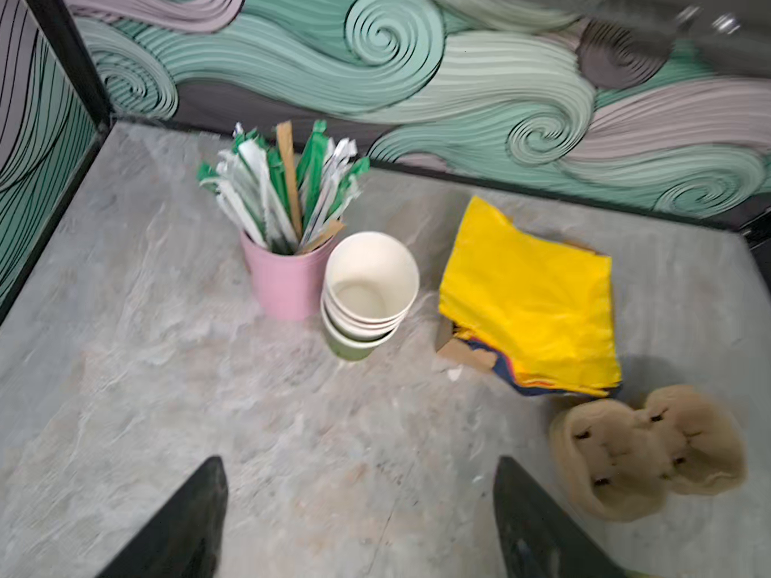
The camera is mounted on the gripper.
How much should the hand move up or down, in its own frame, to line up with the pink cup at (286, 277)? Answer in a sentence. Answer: The up/down move of the end effector in its own frame that lines it up with the pink cup at (286, 277) is 11.9cm down.
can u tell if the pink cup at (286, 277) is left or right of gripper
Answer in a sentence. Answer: With respect to the fingers, the pink cup at (286, 277) is located on the left.
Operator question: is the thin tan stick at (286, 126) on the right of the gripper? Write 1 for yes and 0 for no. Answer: 0
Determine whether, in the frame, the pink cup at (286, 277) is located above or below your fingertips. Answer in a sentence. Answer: The pink cup at (286, 277) appears above the fingertips in the frame.
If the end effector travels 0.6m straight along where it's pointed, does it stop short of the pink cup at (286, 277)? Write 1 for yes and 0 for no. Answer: 0
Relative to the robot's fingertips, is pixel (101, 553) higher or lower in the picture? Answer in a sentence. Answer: Pixel (101, 553) is lower in the picture.
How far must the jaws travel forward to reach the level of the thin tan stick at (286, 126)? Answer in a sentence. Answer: The thin tan stick at (286, 126) lies ahead of the gripper tips, along the gripper axis, by 31.2cm.
